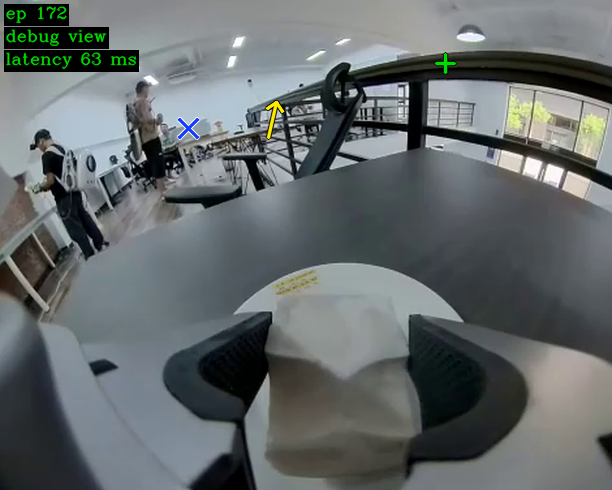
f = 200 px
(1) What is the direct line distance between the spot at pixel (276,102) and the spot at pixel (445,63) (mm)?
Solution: 1606
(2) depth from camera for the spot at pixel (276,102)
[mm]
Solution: 1518
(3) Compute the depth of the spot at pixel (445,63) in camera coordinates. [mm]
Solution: 286
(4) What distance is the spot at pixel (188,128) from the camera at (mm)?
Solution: 2664
